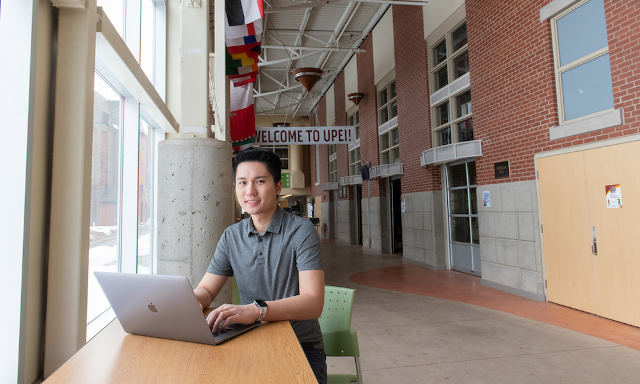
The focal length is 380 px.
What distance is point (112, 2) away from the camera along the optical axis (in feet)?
10.5

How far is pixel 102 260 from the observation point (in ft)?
10.5

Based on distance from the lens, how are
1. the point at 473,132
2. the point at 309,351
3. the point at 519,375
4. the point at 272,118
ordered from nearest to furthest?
the point at 309,351 → the point at 519,375 → the point at 473,132 → the point at 272,118

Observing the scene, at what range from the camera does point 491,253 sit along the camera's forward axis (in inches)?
247

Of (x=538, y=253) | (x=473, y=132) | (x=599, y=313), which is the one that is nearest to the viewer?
(x=599, y=313)

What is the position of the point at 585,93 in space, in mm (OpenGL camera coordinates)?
(3317, 1236, -4734)

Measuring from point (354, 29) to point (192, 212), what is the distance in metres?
10.4

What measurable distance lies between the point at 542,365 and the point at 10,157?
3919mm

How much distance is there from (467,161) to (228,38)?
16.3 ft

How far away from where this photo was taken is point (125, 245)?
3859mm

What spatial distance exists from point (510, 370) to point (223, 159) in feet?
10.4

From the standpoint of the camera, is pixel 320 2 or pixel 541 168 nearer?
pixel 541 168

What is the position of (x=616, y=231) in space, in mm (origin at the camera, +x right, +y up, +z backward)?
(3371, -448, -4312)

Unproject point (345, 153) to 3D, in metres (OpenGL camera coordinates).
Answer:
(1.01, 1.49, -14.80)

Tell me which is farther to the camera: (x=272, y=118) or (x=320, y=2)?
(x=272, y=118)

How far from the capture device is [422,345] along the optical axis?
148 inches

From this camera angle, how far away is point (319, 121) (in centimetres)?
1867

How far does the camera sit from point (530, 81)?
5426 millimetres

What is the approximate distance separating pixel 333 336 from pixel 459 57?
682 cm

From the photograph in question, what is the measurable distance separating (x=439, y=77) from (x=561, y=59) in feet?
10.8

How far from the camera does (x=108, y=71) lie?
297 cm

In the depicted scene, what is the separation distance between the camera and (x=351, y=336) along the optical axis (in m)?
2.16

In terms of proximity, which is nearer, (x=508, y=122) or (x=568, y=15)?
(x=568, y=15)
